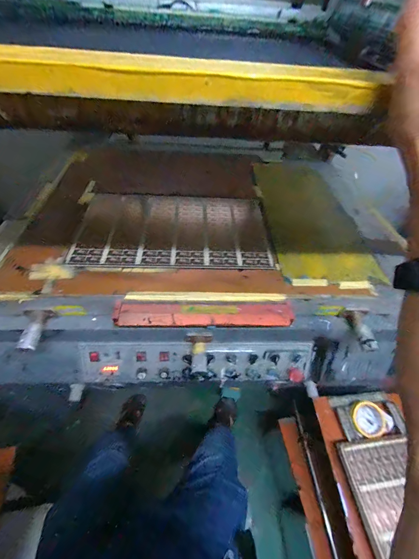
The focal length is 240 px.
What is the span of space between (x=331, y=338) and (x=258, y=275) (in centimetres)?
25.7

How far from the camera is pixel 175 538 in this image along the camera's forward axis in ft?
2.106

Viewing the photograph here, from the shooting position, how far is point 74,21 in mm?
727

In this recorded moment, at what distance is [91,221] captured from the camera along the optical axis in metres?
0.746

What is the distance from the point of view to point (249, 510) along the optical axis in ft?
3.522

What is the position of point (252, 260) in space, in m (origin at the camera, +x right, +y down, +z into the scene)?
(0.110, -0.050, 0.622)

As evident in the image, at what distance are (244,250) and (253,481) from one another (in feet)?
3.616

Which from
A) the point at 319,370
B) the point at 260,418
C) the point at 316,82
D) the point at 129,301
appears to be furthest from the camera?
the point at 260,418

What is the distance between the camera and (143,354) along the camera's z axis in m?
0.629

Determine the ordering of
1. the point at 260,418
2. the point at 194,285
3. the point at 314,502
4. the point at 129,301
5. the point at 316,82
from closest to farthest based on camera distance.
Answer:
the point at 316,82 < the point at 129,301 < the point at 194,285 < the point at 314,502 < the point at 260,418

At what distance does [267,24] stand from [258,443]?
1.593 metres

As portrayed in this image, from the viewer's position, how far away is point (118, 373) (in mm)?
640

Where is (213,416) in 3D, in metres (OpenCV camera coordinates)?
(0.019, 0.716, 1.270)

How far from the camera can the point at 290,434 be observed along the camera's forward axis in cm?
94.2

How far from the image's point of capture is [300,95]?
187mm

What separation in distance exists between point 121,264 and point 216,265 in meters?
0.230

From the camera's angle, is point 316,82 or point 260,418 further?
point 260,418

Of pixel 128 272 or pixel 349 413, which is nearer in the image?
pixel 128 272

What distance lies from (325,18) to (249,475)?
174.2 centimetres

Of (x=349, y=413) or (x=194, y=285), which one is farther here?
(x=349, y=413)

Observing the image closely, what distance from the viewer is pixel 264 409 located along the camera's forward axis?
47.05 inches

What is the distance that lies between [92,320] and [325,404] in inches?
29.36

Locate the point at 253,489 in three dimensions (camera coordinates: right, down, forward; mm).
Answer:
(201, 950, 1095)
